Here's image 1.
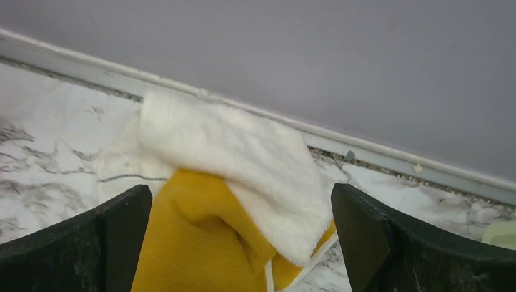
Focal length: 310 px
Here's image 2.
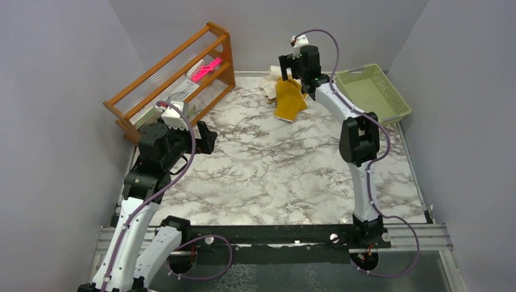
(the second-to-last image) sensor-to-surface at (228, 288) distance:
22.6 cm
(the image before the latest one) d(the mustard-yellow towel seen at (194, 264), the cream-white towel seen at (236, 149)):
10.7 cm
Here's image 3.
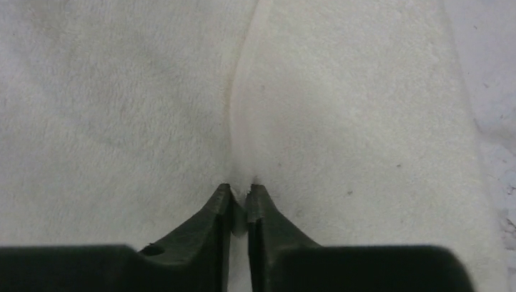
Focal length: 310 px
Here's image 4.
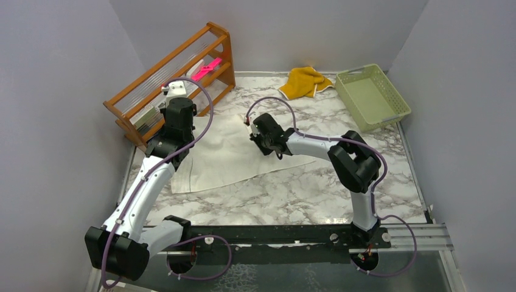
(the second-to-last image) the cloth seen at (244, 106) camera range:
14.6 cm
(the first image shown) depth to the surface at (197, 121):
29.0 cm
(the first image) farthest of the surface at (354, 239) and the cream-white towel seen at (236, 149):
the cream-white towel seen at (236, 149)
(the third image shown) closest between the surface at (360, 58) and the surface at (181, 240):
the surface at (181, 240)
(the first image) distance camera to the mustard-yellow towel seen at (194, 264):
22.6 cm
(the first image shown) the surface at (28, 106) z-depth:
31.7 cm
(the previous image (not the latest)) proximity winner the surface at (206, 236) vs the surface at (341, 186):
the surface at (206, 236)
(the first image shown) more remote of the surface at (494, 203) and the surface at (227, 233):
the surface at (494, 203)
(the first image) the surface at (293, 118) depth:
35.8 cm
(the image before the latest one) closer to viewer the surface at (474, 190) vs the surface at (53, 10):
the surface at (53, 10)
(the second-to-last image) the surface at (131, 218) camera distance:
15.0 cm
